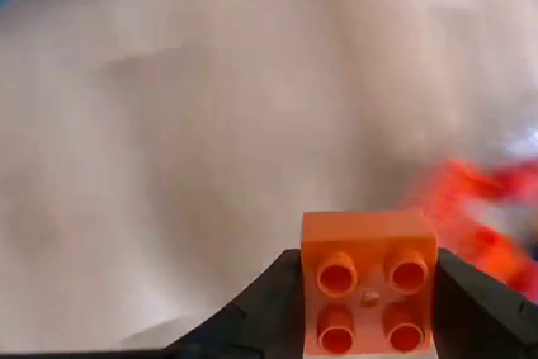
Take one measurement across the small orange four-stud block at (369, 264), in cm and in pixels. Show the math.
Real span ≈ 3.4 cm
Opposite edges: (369, 211), (369, 353)
Span in the image = 353 - 211 = 142 px
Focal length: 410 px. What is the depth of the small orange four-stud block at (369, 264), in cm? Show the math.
Depth = focal length · real span / span in the image = 410 · 3.4 / 142 = 9.8 cm
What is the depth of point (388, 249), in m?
0.09
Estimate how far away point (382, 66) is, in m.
0.27
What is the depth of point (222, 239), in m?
0.24
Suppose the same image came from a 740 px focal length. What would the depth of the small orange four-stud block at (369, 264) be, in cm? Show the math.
Depth = focal length · real span / span in the image = 740 · 3.4 / 142 = 17.7 cm
